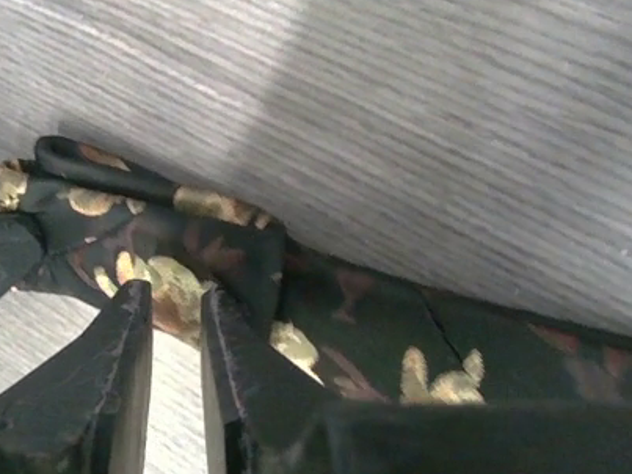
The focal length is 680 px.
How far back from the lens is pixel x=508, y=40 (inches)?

4.8

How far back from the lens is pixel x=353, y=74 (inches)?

5.2

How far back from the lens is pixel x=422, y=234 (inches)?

5.6

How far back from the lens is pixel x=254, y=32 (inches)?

5.3

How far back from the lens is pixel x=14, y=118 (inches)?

6.6

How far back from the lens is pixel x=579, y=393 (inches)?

5.2

